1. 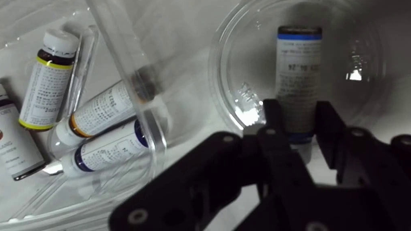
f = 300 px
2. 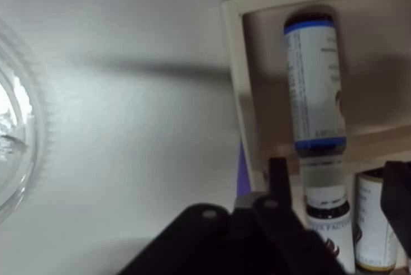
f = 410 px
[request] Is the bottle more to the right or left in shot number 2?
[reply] right
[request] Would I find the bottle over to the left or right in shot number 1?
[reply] left
